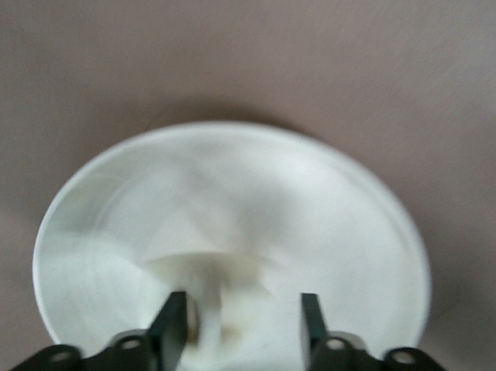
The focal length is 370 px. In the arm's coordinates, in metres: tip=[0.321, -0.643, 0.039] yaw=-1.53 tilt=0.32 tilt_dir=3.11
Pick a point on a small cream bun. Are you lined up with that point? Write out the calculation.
Small cream bun: pixel (214, 306)
Spot straight below the gripper: (248, 273)
Error right in the picture ~ -0.016 m
Error up in the picture ~ -0.004 m
Picture right, in the arm's axes = (cos(yaw), sin(yaw)) = (cos(-1.53), sin(-1.53)) = (0.041, -0.999)
Picture up, in the arm's axes = (-sin(yaw), cos(yaw)) = (0.999, 0.041)
Move = error right * picture right + error up * picture up = -0.016 * (0.041, -0.999) + (-0.004) * (0.999, 0.041) = (-0.005, 0.016) m
Target = tip + move = (0.321, -0.643) + (-0.005, 0.016) = (0.316, -0.627) m
Distance to move = sqrt((-0.005)**2 + 0.016**2) = 0.017 m
Lined up (within 0.02 m)? 0.017 < 0.02, so yes
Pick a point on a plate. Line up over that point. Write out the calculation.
Plate: pixel (340, 211)
Spot straight below the gripper: (248, 273)
Error right in the picture ~ 0.047 m
Error up in the picture ~ 0.036 m
Picture right, in the arm's axes = (cos(yaw), sin(yaw)) = (cos(-1.53), sin(-1.53)) = (0.041, -0.999)
Picture up, in the arm's axes = (-sin(yaw), cos(yaw)) = (0.999, 0.041)
Move = error right * picture right + error up * picture up = 0.047 * (0.041, -0.999) + 0.036 * (0.999, 0.041) = (0.038, -0.045) m
Target = tip + move = (0.321, -0.643) + (0.038, -0.045) = (0.359, -0.688) m
Distance to move = sqrt(0.038**2 + (-0.045)**2) = 0.059 m
Lined up before the move (within 0.02 m)? 0.059 >= 0.02, so no
